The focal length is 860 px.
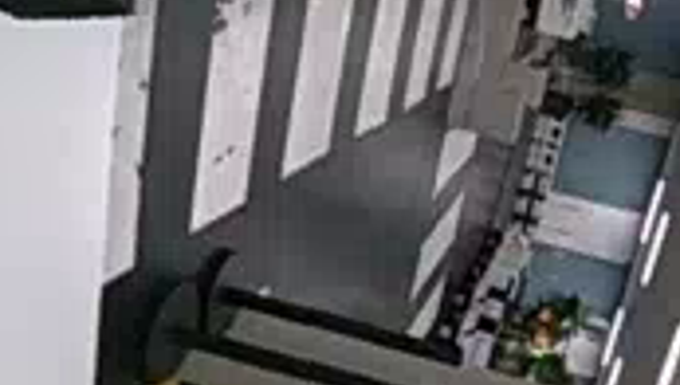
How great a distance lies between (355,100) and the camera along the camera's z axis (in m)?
4.104

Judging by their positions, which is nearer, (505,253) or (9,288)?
(9,288)

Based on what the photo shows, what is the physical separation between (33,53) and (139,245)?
1924 millimetres

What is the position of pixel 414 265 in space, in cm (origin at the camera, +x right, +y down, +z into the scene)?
(63.9, 61.2, 708.3)

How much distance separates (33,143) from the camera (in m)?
0.597

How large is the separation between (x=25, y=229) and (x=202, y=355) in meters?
2.356

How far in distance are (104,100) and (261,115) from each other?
94.57 inches

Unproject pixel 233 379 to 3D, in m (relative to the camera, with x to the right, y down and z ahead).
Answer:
(-0.340, 0.618, 2.831)

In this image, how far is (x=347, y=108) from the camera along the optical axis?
4049mm

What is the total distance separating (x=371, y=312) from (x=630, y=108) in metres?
10.625

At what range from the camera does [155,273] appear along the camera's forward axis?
257.8 centimetres

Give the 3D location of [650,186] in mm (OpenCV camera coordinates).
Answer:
(5679, -120, 15054)

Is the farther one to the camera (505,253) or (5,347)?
(505,253)

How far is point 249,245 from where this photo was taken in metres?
3.274

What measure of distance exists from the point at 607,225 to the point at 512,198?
1930mm

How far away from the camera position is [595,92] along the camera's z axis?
14996 millimetres

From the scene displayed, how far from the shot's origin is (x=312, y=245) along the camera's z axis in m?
4.077

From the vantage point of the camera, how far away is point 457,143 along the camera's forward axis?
7.470 meters

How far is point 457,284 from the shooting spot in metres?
10.554

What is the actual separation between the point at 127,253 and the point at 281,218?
1170mm
